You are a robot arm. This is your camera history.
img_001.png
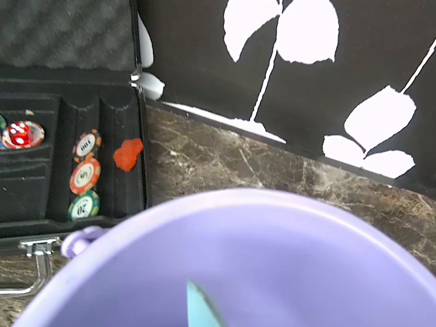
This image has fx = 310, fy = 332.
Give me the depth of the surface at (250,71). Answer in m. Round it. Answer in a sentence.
Relative to the camera, the surface at (250,71) sits at a depth of 0.43 m.
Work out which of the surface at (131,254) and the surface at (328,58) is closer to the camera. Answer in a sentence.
Between the surface at (328,58) and the surface at (131,254), the nearer to the camera turns out to be the surface at (131,254).
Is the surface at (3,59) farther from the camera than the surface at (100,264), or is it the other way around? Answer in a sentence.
Looking at the surface at (3,59) and the surface at (100,264), the one further back is the surface at (3,59).
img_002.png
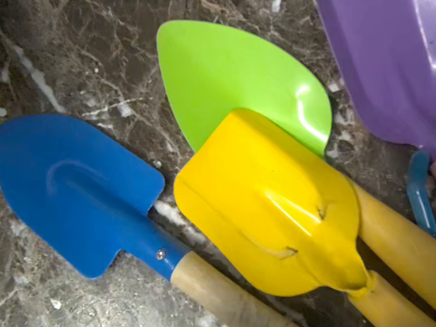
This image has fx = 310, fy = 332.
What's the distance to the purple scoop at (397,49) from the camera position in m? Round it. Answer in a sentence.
The z-distance from the camera to the purple scoop at (397,49) is 0.17 m.
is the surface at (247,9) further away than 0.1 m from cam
Yes.
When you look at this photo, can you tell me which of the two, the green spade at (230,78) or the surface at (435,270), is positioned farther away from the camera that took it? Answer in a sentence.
Seen from the camera, of the green spade at (230,78) and the surface at (435,270) the further one is the green spade at (230,78).
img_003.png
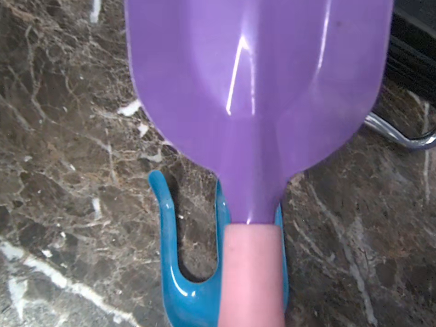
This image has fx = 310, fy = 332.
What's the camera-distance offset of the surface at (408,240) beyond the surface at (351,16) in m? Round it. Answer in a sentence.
The distance from the camera to the surface at (408,240) exceeds that to the surface at (351,16) by 0.10 m.
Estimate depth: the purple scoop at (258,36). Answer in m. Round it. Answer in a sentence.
The range from the camera to the purple scoop at (258,36) is 0.09 m.
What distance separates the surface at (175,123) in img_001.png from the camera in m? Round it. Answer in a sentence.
The distance from the camera to the surface at (175,123) in img_001.png is 0.44 m.
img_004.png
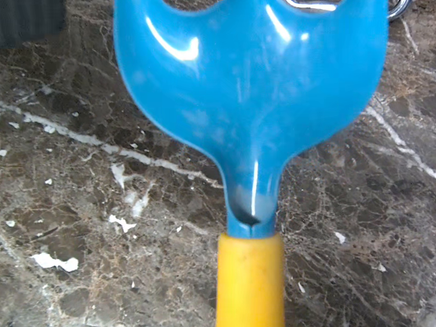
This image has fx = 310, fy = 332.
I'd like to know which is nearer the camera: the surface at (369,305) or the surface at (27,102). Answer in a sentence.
When the surface at (369,305) and the surface at (27,102) are compared by distance to the camera, the closer is the surface at (369,305).
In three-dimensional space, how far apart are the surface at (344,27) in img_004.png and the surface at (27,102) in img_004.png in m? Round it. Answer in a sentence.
The actual distance between the surface at (344,27) in img_004.png and the surface at (27,102) in img_004.png is close to 0.25 m.
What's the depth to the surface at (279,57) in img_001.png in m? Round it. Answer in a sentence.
From where the picture was taken, the surface at (279,57) in img_001.png is about 0.41 m away.
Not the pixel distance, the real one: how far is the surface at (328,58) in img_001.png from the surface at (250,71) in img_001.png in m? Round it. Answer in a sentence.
The Euclidean distance from the surface at (328,58) in img_001.png to the surface at (250,71) in img_001.png measures 0.10 m.
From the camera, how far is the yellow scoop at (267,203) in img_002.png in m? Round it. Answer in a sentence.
From where the picture was taken, the yellow scoop at (267,203) in img_002.png is about 0.14 m away.
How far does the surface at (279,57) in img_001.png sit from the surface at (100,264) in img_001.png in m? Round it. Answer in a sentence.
The estimated distance from the surface at (279,57) in img_001.png to the surface at (100,264) in img_001.png is 0.35 m.
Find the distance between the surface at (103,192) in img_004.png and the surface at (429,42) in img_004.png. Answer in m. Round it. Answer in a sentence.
Going straight from the surface at (103,192) in img_004.png to the surface at (429,42) in img_004.png covers 0.28 m.
